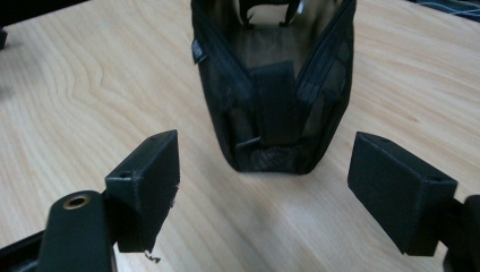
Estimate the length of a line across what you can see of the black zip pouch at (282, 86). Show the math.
Physical size ≈ 7.8 cm
Edge pixels: (203, 86), (350, 86)
Size in pixels = 350 − 203 = 147 px
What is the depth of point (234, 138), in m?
0.134
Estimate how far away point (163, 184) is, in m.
0.083
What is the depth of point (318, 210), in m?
0.147
